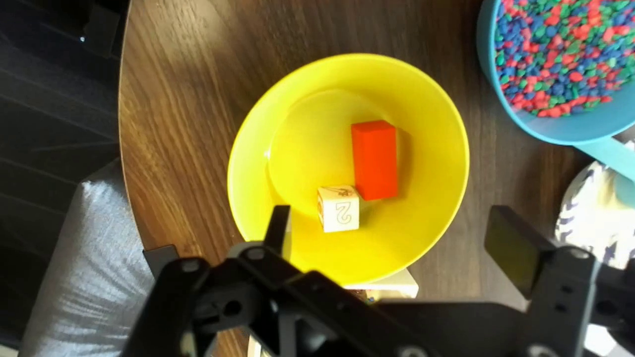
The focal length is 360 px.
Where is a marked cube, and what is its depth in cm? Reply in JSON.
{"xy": [338, 199], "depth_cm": 29.9}
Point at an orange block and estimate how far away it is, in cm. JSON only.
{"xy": [373, 133], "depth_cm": 28.1}
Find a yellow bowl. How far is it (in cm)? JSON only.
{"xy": [347, 89], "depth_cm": 29.4}
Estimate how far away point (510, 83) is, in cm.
29.1
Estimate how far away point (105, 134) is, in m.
1.29
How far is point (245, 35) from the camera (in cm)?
27.5
